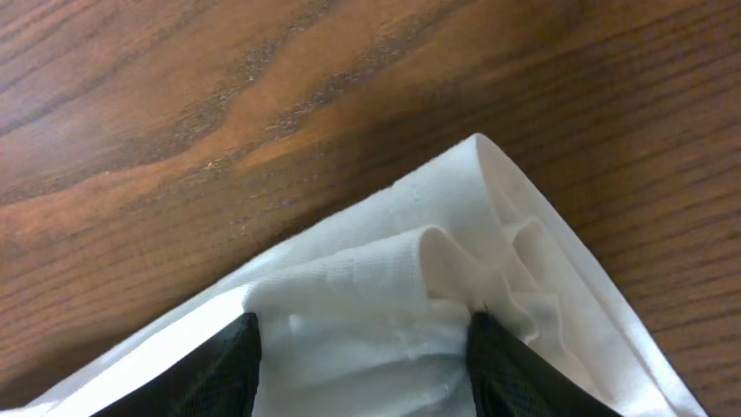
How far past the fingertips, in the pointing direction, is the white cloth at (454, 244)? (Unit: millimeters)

about 6 millimetres

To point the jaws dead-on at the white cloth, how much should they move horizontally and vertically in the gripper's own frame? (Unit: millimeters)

right by 21 millimetres, up by 26 millimetres

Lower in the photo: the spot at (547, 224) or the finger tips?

the finger tips

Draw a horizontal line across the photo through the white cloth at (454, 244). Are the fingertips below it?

yes

